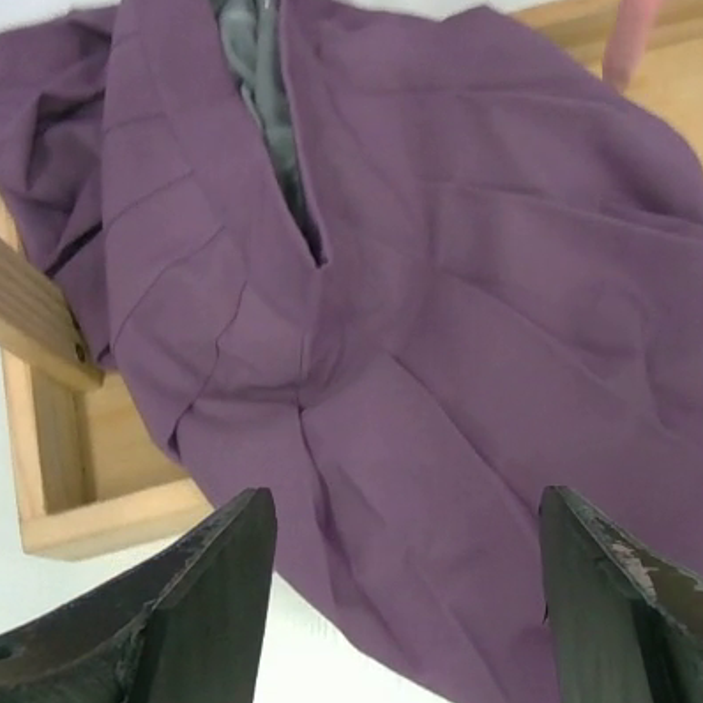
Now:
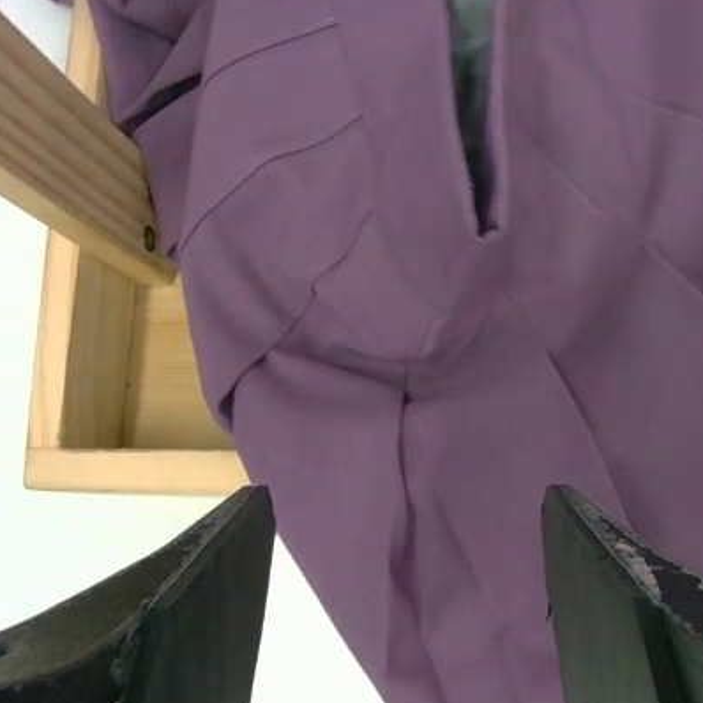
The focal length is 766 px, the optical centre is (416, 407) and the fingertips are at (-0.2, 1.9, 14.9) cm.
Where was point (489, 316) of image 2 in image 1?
[345, 342]
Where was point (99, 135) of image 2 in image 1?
[34, 280]
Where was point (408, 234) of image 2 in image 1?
[275, 289]
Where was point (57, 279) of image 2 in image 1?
[17, 391]
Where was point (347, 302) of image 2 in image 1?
[243, 346]
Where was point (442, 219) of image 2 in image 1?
[296, 275]
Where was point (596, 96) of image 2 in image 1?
[377, 182]
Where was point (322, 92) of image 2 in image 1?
[192, 216]
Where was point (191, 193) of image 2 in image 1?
[112, 305]
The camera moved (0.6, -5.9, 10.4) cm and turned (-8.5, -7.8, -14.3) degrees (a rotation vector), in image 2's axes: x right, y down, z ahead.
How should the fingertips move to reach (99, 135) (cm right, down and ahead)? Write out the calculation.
Match in image 1: (34, 280)
Lens distortion: small
Corrected for the turn = (34, 280) rotated by (8.5, 7.8, 14.3) degrees = (198, 92)
Parallax in x = 198 − 99 = 99 px
Pixels from centre = 198 − 416 = -218 px
Depth = (focal length × move right − pixels from centre × move ahead) / parallax = (766 × 0.6 − (-218) × 10.4) / 99 = (459.6 − (-2267.2)) / 99 = 2726.8 / 99 = 27.5 cm
Right of the camera = (x − centre x) × depth / focal length = (99 − 416) × 27.5 / 766 = -11.4 cm
Down from the camera = (y − centre y) × depth / focal length = (135 − 407) × 27.5 / 766 = -9.8 cm
Offset = (right, down, depth) − fingertips = (-11.4, -9.8, 27.5) − (-0.2, 1.9, 14.9) = (-11.2, -11.7, 12.6) cm
Is that point where the fingertips would close? no
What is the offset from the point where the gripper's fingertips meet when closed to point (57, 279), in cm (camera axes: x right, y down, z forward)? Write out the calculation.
Match in image 1: (17, 391)
Lens distortion: small
Corrected for the turn = (17, 391) rotated by (8.5, 7.8, 14.3) degrees = (163, 199)
Parallax in x = 163 − 57 = 106 px
Pixels from centre = 163 − 416 = -253 px
Depth = (focal length × move right − pixels from centre × move ahead) / parallax = (766 × 0.6 − (-253) × 10.4) / 106 = (459.6 − (-2631.2)) / 106 = 3090.8 / 106 = 29.2 cm
Right of the camera = (x − centre x) × depth / focal length = (57 − 416) × 29.2 / 766 = -13.7 cm
Down from the camera = (y − centre y) × depth / focal length = (279 − 407) × 29.2 / 766 = -4.9 cm
Offset = (right, down, depth) − fingertips = (-13.7, -4.9, 29.2) − (-0.2, 1.9, 14.9) = (-13.5, -6.8, 14.3) cm
Is that point where the fingertips would close? no
